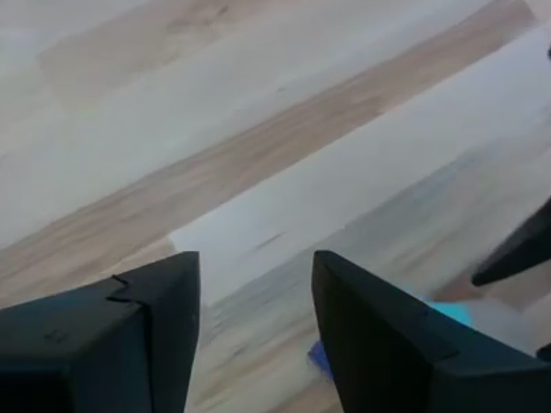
Give me the range from the camera to the spot at (x=332, y=242). [millimetres]
249
the depth at the spot at (x=486, y=324)? [millimetres]
255
What's the depth of the spot at (x=145, y=42) in this frame? [millimetres]
252
Work out how far the spot at (x=417, y=21) is from the camera's viewpoint. [millimetres]
287
Give the depth of the spot at (x=176, y=101) relative to the camera. [millimetres]
248
